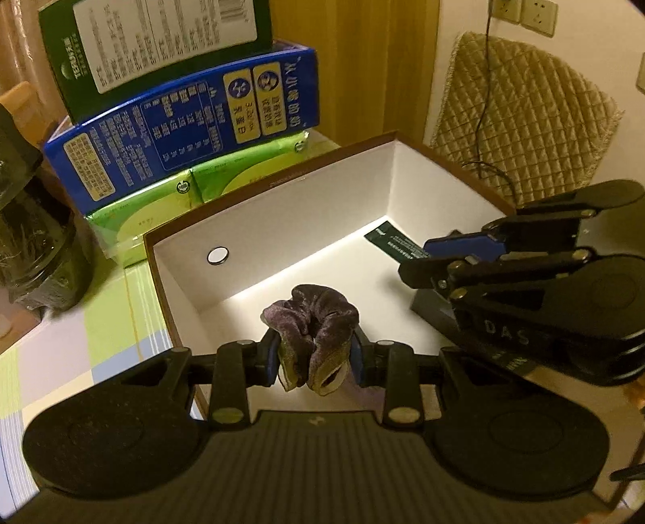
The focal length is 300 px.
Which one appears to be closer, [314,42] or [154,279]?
[154,279]

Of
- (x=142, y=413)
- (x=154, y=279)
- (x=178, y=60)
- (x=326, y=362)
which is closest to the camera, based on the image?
(x=142, y=413)

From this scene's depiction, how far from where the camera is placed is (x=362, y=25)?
1.545 feet

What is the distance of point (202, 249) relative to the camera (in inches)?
9.17

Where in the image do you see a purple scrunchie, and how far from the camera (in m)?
(312, 322), 0.139 m

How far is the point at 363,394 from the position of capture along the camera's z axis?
0.23 metres

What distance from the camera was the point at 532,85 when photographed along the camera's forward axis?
0.44 metres

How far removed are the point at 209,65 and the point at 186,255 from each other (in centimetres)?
17.1

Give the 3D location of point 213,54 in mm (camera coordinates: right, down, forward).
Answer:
(-92, -180, 212)

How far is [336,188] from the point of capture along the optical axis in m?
0.27

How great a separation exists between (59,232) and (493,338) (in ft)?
1.24

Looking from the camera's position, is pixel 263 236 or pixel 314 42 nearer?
pixel 263 236

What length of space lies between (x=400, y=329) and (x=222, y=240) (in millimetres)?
177

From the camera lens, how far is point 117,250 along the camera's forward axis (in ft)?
0.95

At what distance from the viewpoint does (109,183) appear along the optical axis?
0.24 metres

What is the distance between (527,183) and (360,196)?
20.45 inches

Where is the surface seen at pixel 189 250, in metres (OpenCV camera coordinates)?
(-0.101, -0.005, 0.224)

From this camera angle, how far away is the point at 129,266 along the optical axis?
0.33 m
